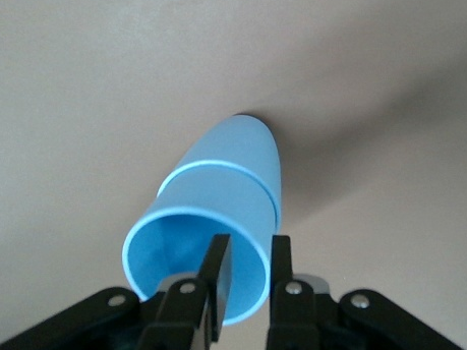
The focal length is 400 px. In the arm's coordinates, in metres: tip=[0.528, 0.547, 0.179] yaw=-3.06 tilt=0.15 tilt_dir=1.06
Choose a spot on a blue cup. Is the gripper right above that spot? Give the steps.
Blue cup: pixel (226, 187)
Spot straight below the gripper: (266, 203)
Offset right in the picture ≈ -0.015 m
Offset up in the picture ≈ 0.020 m
Picture right, in the arm's axes = (cos(yaw), sin(yaw)) = (cos(-3.06), sin(-3.06)) = (-0.997, -0.082)
Picture up, in the arm's axes = (-sin(yaw), cos(yaw)) = (0.082, -0.997)
Move = offset right × picture right + offset up × picture up = -0.015 × (-0.997, -0.082) + 0.020 × (0.082, -0.997) = (0.017, -0.019) m
Goal = tip + move = (0.528, 0.547) + (0.017, -0.019) = (0.545, 0.528) m
Length of the move = √(0.017² + (-0.019)²) = 0.025 m
Lined up (within 0.02 m)? 0.025 ≥ 0.02, so no
